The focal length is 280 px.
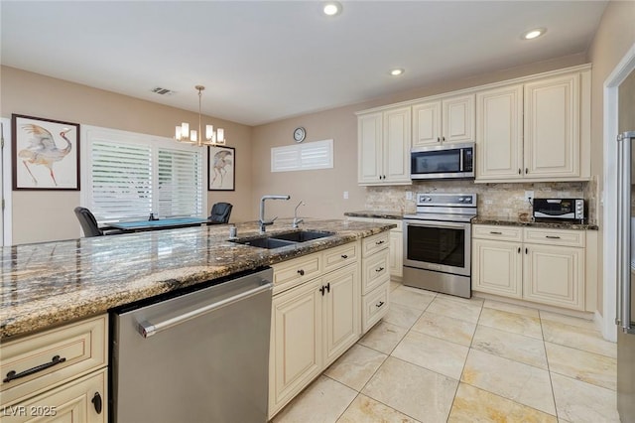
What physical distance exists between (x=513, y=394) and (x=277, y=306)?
5.04 feet

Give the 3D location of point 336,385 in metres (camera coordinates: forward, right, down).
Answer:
(1.78, 0.12, 1.11)

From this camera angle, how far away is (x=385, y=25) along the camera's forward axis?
248 cm

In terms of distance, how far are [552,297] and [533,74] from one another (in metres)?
2.30

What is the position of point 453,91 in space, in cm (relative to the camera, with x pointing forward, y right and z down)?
(341, 166, -146)

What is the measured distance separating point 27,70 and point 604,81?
5.89 m

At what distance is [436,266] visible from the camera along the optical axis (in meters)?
3.37

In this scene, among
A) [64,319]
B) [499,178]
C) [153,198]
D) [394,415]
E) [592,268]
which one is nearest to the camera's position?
[64,319]

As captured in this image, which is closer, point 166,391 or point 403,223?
point 166,391

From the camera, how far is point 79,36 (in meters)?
2.62

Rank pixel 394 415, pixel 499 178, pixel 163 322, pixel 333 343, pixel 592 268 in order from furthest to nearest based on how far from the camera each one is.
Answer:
pixel 499 178 > pixel 592 268 > pixel 333 343 > pixel 394 415 > pixel 163 322

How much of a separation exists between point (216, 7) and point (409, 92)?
280 centimetres

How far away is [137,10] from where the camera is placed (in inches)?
89.3

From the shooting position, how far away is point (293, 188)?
5488 millimetres

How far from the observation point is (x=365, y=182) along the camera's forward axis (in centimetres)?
419

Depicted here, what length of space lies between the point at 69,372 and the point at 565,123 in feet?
13.0

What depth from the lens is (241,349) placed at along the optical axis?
1243 mm

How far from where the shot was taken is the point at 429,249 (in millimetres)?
3412

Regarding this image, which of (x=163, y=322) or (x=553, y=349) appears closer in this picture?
(x=163, y=322)

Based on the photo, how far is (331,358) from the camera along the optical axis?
1.88 metres

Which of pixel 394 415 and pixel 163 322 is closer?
pixel 163 322

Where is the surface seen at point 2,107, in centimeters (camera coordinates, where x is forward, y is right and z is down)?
(322, -363, -119)

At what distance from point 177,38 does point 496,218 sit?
151 inches
